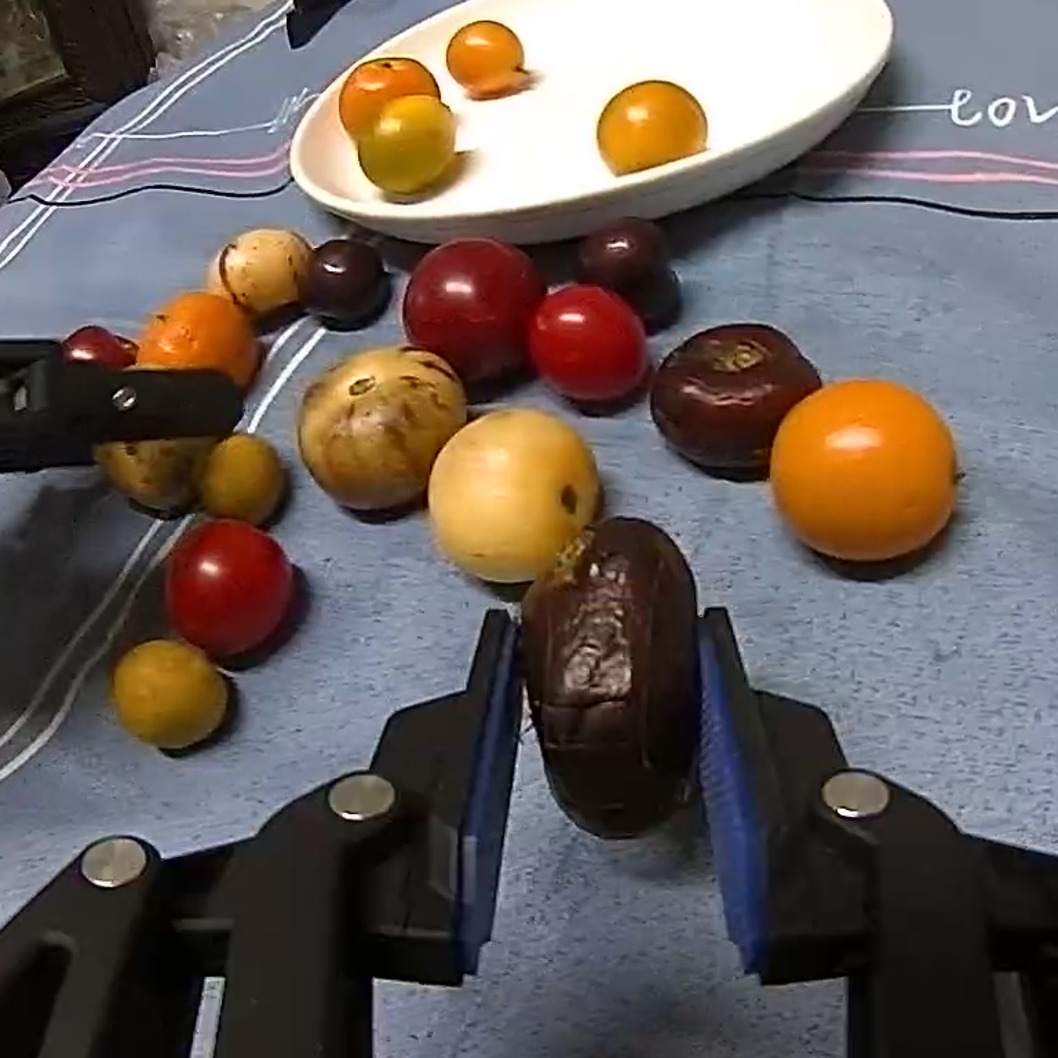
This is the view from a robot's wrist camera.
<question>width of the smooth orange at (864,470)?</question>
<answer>1.5 inches</answer>
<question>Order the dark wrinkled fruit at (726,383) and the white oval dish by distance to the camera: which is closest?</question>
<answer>the dark wrinkled fruit</answer>
